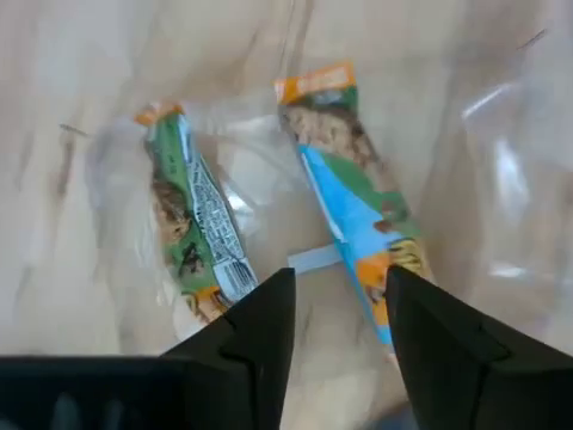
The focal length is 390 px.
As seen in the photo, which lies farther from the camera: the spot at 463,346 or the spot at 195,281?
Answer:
the spot at 195,281
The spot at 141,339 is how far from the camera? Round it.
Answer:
about 0.20 metres
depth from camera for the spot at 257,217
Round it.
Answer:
about 0.19 metres
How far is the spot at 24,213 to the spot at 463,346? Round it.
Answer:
about 0.21 metres
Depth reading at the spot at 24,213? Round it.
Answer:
about 0.20 metres
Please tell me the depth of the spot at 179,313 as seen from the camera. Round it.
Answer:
about 0.20 metres
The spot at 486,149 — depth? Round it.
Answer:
about 0.19 metres
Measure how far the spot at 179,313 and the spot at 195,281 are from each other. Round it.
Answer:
about 0.03 metres
